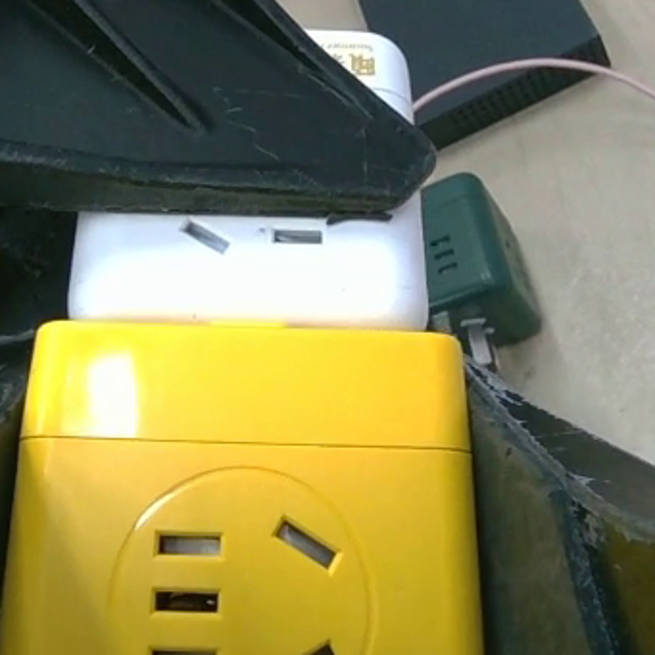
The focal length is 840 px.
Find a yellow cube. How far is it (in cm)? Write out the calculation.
Position in the image: (244, 515)
Edges: (16, 494), (471, 494)
Apparent size = 471 − 16 = 455 px
Physical size ≈ 5.5 cm
Distance from the camera = focal length × physical size ÷ apparent size = 840 × 5.5 ÷ 455 = 10.2 cm
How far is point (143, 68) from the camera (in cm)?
12.6
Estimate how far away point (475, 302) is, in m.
0.32
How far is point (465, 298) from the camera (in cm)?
32.0
